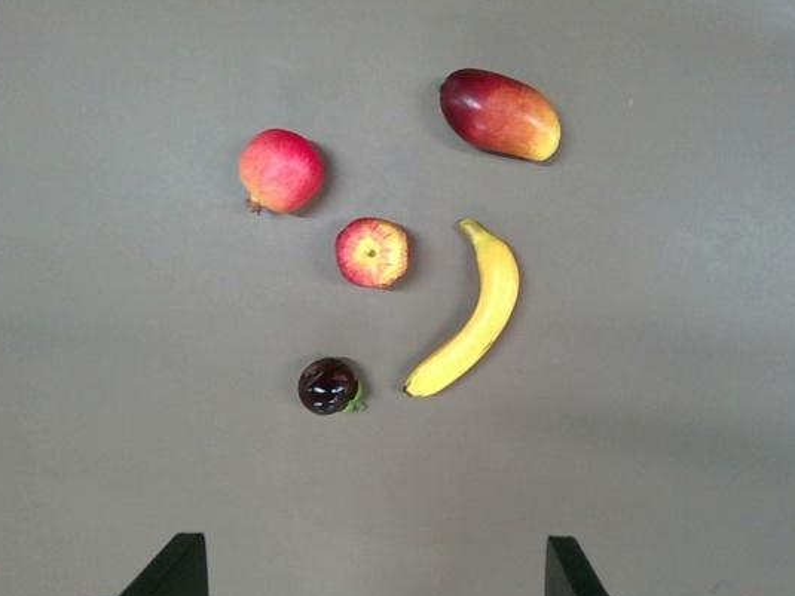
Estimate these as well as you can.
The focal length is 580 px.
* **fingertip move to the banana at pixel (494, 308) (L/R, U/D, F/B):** 9.1 cm to the right, 6.6 cm up, 41.3 cm forward
